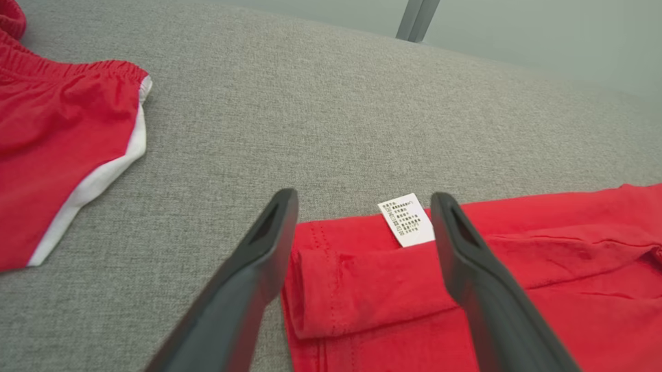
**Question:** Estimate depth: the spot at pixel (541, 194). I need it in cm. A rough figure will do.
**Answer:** Roughly 22 centimetres

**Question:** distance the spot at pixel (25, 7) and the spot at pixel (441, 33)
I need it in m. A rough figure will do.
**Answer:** Roughly 0.64 metres

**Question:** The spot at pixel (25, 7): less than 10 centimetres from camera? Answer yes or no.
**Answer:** No

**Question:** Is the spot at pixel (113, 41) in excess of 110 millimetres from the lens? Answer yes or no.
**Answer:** Yes

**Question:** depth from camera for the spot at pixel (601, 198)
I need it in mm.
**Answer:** Roughly 225 millimetres

